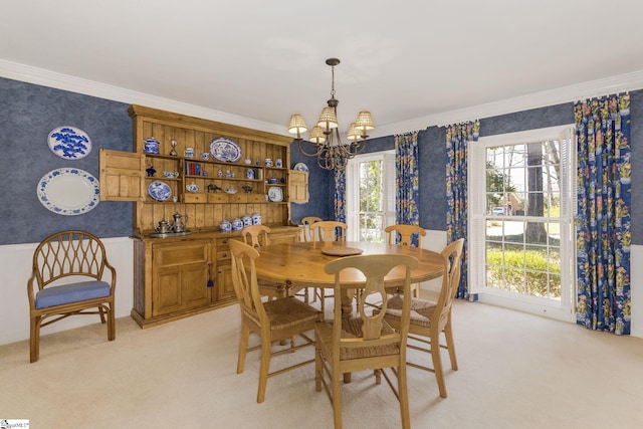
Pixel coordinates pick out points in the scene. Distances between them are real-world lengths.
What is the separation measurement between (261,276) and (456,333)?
2.22m

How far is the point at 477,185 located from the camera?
407cm

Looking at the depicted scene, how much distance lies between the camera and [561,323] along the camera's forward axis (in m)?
3.35

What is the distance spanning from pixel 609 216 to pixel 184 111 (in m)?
4.99

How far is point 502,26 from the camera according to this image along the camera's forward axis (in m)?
2.20

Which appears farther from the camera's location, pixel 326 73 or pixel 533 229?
pixel 533 229

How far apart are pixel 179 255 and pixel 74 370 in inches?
52.9

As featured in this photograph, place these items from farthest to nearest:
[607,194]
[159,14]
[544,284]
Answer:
[544,284] → [607,194] → [159,14]

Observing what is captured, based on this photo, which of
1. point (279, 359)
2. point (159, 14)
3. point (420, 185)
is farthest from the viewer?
point (420, 185)

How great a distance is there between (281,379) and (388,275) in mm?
1195

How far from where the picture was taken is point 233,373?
2.36m

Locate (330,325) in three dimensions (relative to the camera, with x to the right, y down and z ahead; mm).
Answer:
(58, 749, 2033)

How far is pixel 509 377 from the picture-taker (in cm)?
229

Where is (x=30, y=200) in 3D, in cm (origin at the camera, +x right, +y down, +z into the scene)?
(-285, -14, 294)

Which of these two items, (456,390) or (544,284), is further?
(544,284)

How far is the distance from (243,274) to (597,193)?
11.9 feet

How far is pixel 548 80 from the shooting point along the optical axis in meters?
3.16

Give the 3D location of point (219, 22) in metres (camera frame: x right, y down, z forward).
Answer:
(-0.73, -1.37, 2.14)

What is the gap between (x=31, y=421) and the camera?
1.84 metres

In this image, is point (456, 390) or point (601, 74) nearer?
point (456, 390)

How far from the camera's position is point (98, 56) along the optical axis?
2643 millimetres

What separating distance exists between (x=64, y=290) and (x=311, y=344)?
2.28 metres

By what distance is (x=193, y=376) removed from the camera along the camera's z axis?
2326 millimetres
